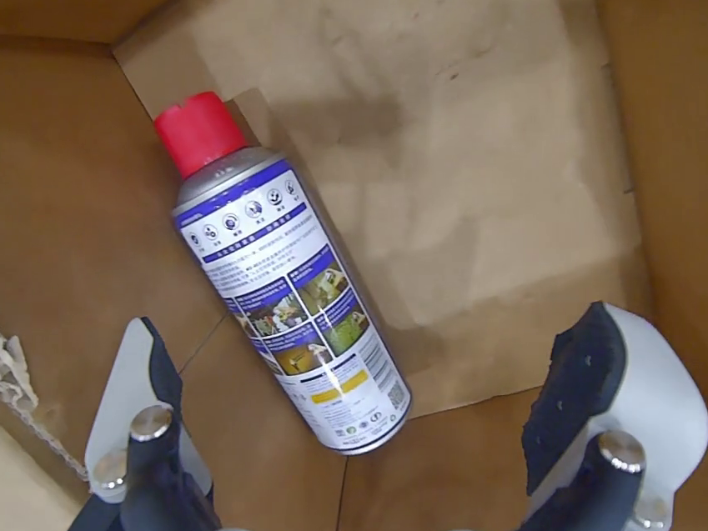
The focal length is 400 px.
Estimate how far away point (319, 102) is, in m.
0.20
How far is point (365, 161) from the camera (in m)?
0.21
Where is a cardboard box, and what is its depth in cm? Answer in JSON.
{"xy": [12, 143], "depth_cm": 13.1}
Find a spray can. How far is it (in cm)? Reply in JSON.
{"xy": [287, 291], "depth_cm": 18.1}
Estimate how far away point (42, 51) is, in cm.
15.4
